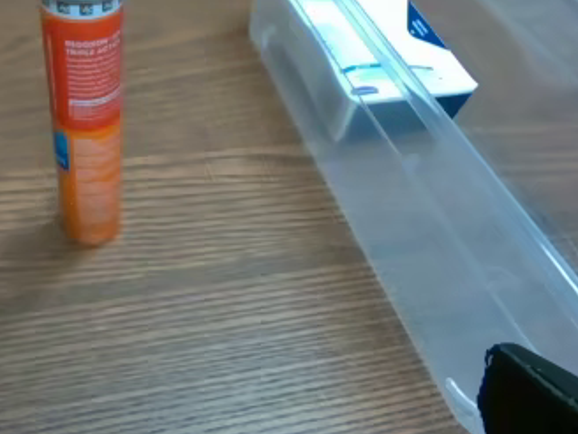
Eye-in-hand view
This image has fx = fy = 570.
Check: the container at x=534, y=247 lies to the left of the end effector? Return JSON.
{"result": false}
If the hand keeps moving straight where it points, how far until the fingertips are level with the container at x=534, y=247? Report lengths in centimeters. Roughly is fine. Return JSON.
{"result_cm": 7}
